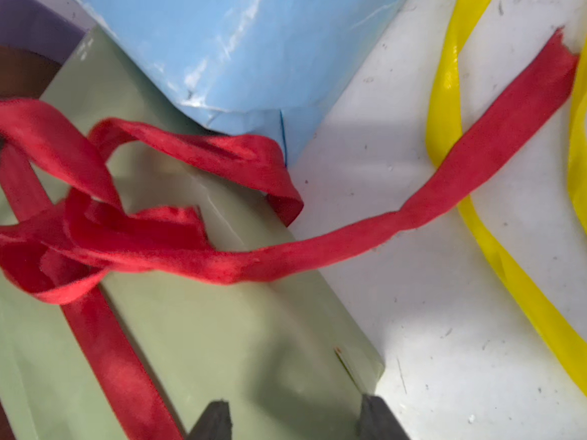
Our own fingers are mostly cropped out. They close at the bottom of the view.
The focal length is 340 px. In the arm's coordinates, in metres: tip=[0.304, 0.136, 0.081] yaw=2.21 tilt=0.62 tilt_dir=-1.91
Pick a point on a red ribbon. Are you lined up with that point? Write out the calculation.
Red ribbon: pixel (90, 230)
Going straight down, the gripper lands at: (302, 406)
Offset right in the picture ≈ -0.057 m
Offset up in the picture ≈ 0.049 m
Picture right, in the arm's axes = (cos(yaw), sin(yaw)) = (cos(2.21), sin(2.21)) = (-0.597, 0.803)
Picture up, in the arm's axes = (-sin(yaw), cos(yaw)) = (-0.803, -0.597)
Move = offset right * picture right + offset up * picture up = -0.057 * (-0.597, 0.803) + 0.049 * (-0.803, -0.597) = (-0.005, -0.075) m
Goal = tip + move = (0.304, 0.136) + (-0.005, -0.075) = (0.299, 0.061) m
Distance to move = sqrt((-0.005)^2 + (-0.075)^2) = 0.075 m
Lined up (within 0.02 m)? 0.075 >= 0.02, so no
